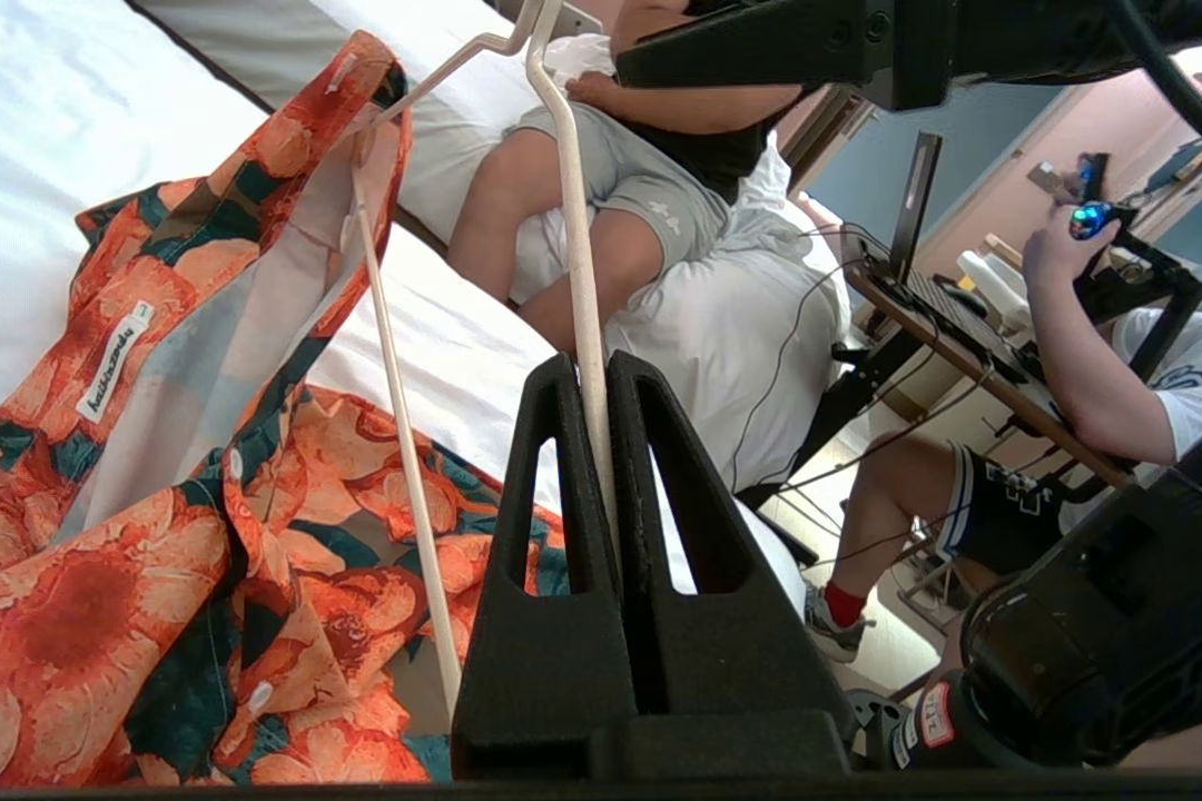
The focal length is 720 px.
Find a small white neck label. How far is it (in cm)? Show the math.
Pixel: (130, 329)
Endpoints: (85, 417), (143, 301)
Size in the image = √((143 - 85)² + (417 - 301)²) = 130 px
True size ≈ 5.6 cm
Distance = focal length · true size / size in the image = 720 · 5.6 / 130 = 31.0 cm
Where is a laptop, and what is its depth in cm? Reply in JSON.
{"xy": [976, 337], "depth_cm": 110.0}
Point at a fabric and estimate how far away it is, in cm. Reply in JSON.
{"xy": [640, 185], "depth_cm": 129.0}
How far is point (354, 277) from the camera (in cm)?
29.1
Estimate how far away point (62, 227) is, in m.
0.47
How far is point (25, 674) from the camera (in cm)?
20.8
